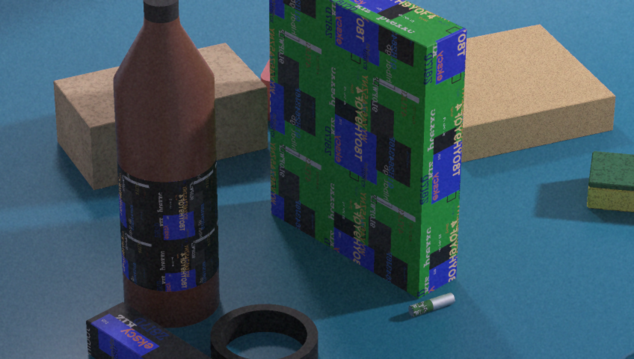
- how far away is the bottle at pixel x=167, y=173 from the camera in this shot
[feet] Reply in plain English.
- The distance from the camera to the bottle at pixel x=167, y=173 is 6.4 feet.
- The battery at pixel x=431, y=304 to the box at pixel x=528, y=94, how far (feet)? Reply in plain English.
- A string stretched from the battery at pixel x=431, y=304 to the box at pixel x=528, y=94 would measure 1.2 feet.
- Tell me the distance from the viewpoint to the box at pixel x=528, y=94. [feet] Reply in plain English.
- The distance from the camera to the box at pixel x=528, y=94 is 7.7 feet.
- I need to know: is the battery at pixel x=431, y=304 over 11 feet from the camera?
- No
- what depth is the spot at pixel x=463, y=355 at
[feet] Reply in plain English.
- The z-distance from the camera to the spot at pixel x=463, y=355 is 6.6 feet.
